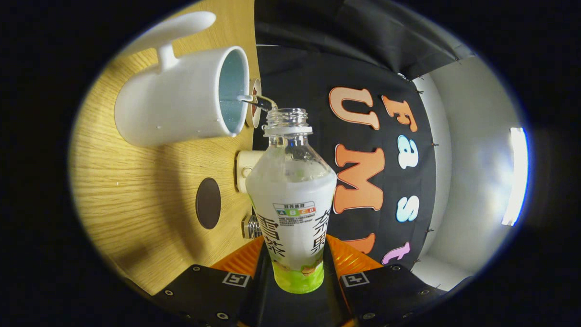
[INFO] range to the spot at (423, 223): 30 in
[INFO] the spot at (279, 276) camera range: 4 in
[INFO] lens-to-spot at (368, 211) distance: 26 in
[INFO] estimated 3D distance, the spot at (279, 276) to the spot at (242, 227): 13 in
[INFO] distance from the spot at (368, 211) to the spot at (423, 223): 26 in
